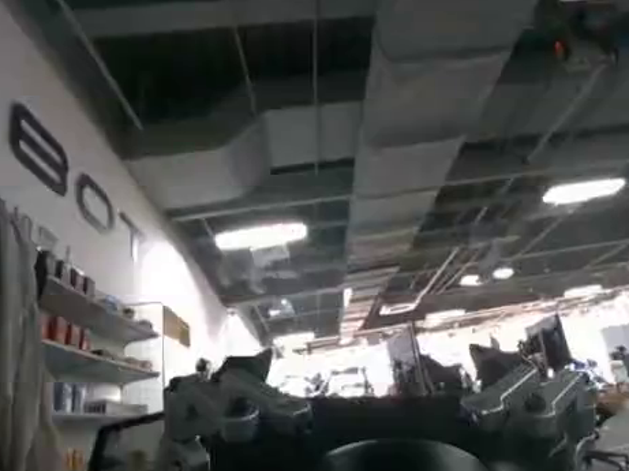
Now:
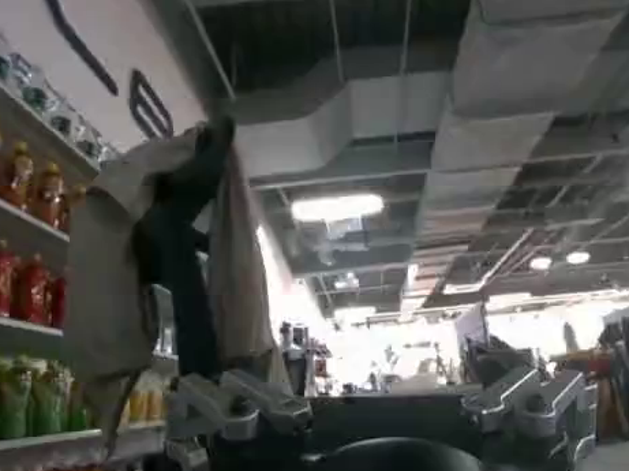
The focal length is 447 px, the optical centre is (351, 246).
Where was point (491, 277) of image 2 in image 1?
[425, 296]
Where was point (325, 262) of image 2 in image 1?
[256, 291]
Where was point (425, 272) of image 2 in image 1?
[359, 295]
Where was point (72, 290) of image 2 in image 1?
out of view
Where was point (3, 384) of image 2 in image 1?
out of view
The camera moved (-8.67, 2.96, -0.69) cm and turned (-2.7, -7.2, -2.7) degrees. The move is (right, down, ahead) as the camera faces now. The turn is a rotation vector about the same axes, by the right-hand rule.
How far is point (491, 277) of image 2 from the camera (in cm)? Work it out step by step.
In image 1: (425, 296)
Lens distortion: small
With the camera's turn undone = (425, 296) rotated by (2.7, 7.2, 2.7) degrees = (482, 281)
Disparity in x = 482 - 491 = -9 px, too small to triangulate
Depth: about 298.2 cm
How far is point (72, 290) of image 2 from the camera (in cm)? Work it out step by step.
In image 1: out of view, so can't triangulate
Depth: about 35.1 cm
